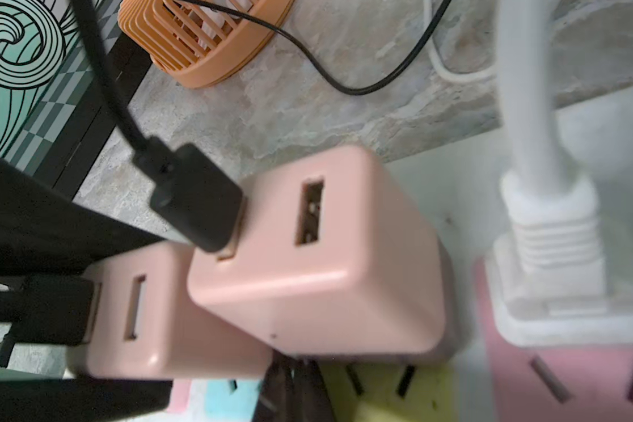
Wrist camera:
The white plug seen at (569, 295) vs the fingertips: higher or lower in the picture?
In the picture, the white plug seen at (569, 295) appears higher than the fingertips.
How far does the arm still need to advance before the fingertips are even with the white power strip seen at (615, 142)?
Around 2.0cm to go.
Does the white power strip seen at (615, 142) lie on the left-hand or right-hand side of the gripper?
Right for the white power strip seen at (615, 142).
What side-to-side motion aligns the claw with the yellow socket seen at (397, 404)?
Just about 2.7cm right.
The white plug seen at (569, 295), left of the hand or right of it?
Pretty sure it's right.
